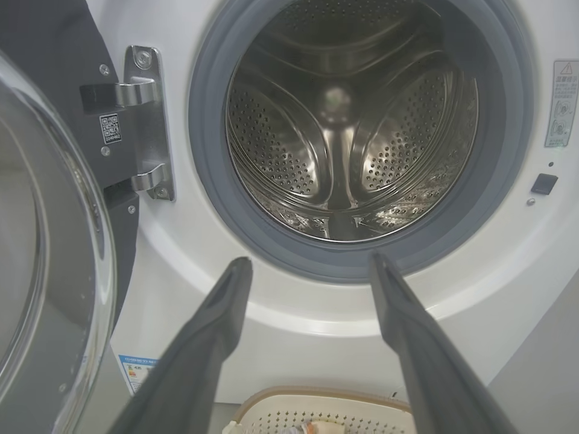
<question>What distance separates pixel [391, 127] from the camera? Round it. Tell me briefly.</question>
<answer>Depth: 56 cm.</answer>
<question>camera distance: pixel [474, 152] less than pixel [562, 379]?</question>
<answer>Yes</answer>
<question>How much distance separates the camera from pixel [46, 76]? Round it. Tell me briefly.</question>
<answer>I'd say 17 cm.</answer>
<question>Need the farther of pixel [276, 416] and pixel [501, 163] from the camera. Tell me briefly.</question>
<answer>Pixel [276, 416] is further away.</answer>
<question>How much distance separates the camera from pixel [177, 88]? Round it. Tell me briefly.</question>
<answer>It's about 26 cm away.</answer>
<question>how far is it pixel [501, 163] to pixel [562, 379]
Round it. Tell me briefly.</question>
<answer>I get 63 cm.</answer>
